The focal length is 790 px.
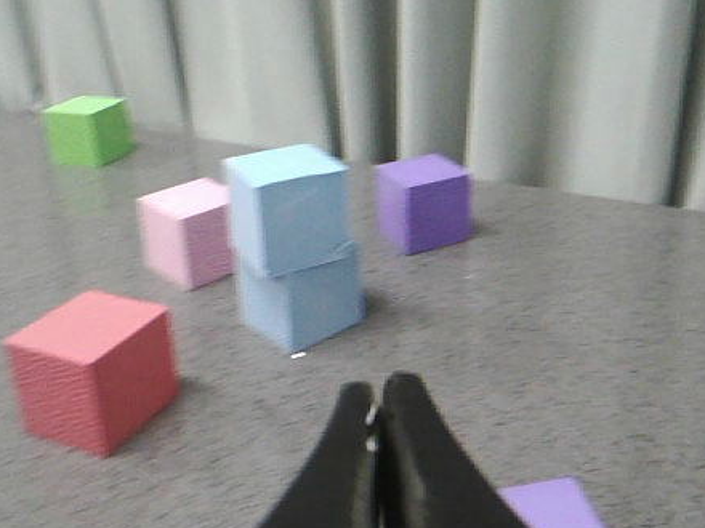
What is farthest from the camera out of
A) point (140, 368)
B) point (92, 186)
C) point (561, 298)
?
point (92, 186)

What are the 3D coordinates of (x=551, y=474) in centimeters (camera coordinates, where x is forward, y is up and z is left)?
(41.0, -10.8, -10.2)

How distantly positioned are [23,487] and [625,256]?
448 millimetres

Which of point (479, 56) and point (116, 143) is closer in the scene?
point (479, 56)

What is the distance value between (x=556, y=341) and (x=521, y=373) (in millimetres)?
46

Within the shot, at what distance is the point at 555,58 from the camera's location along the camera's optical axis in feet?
2.389

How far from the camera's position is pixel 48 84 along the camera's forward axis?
1057mm

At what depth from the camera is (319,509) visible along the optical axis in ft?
0.263

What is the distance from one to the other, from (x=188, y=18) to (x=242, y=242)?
0.494 m

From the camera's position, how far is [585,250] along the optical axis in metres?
0.632

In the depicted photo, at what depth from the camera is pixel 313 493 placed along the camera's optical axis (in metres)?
0.083

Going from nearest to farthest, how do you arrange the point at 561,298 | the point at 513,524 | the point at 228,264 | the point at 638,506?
the point at 513,524 → the point at 638,506 → the point at 561,298 → the point at 228,264

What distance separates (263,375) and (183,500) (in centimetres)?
10.8

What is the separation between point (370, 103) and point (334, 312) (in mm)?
370

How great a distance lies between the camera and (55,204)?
0.772 metres

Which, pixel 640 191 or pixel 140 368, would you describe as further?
pixel 640 191

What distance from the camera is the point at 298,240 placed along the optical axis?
1.601 feet

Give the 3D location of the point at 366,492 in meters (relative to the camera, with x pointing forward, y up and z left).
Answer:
(0.085, -0.024, -0.001)

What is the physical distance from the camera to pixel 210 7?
881 mm

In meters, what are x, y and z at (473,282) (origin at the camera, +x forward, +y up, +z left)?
(0.593, -0.014, -0.091)

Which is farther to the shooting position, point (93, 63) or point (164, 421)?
point (93, 63)

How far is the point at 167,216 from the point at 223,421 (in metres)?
0.191

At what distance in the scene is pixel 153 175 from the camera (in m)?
0.833
